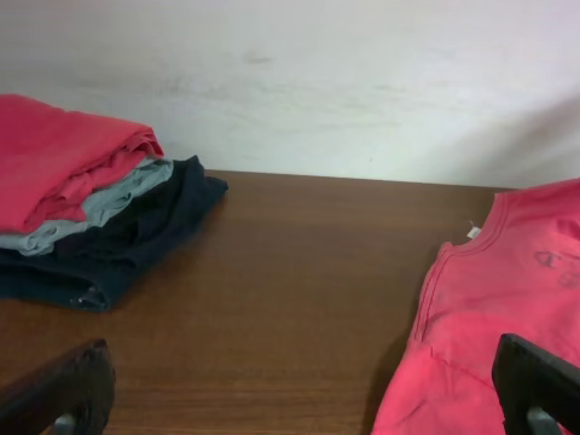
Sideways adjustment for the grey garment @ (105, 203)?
0.206 m left.
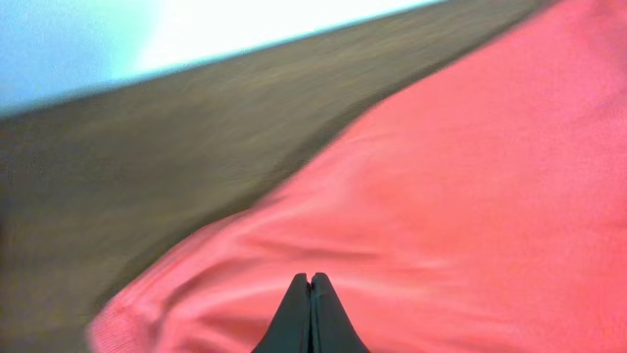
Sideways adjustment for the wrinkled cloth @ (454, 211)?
0.080 m right.
